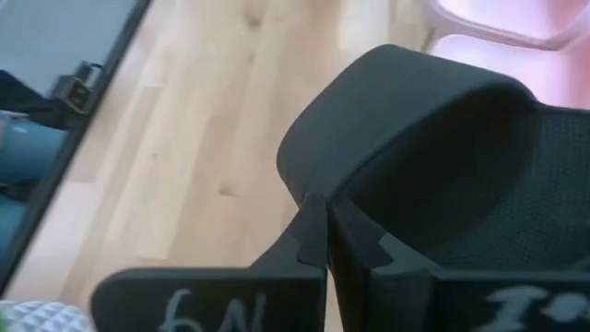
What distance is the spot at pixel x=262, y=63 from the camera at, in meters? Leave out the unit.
0.532
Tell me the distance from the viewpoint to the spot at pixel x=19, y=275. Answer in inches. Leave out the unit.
15.1
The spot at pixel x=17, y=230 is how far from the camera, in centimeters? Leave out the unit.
40.8
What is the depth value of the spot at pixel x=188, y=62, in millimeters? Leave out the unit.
534
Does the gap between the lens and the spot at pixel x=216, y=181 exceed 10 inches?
yes
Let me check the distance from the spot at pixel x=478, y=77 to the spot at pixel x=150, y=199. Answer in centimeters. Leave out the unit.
42.5
